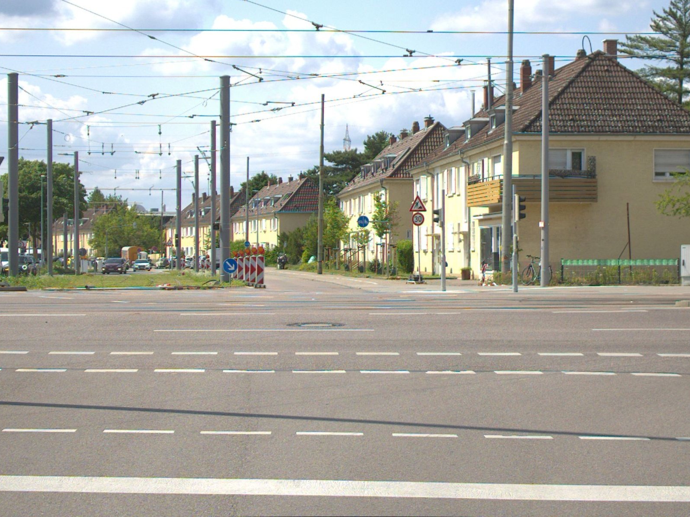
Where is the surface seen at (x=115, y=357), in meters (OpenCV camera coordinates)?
(-2.59, 1.10, 16.64)

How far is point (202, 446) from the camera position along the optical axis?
1037 cm

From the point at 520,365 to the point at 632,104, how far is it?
4982 centimetres

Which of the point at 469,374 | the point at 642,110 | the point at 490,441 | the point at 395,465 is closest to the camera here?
the point at 395,465

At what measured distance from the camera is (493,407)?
12.9m

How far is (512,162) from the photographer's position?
67.0m

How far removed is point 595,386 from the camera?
567 inches

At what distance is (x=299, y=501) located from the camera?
8497 millimetres

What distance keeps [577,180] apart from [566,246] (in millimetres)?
2960

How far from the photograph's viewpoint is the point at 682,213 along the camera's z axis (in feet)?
208

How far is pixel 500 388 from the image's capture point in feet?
46.2

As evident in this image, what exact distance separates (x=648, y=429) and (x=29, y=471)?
16.4ft

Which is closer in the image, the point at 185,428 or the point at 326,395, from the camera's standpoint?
the point at 185,428

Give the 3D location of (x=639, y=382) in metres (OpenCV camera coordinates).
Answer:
(2.96, 1.24, 14.86)

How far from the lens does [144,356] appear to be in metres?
16.5

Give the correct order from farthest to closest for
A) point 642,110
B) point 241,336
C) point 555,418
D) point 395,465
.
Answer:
point 642,110, point 241,336, point 555,418, point 395,465

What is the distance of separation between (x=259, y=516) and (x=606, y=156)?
55800 mm

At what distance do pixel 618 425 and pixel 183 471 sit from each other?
4.13m

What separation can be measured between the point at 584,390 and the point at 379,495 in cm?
581

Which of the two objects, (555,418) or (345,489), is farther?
(555,418)

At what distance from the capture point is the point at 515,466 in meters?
9.88

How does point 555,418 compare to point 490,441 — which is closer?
point 490,441

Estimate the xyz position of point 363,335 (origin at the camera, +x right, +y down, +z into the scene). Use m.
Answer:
(0.24, 1.01, 19.48)
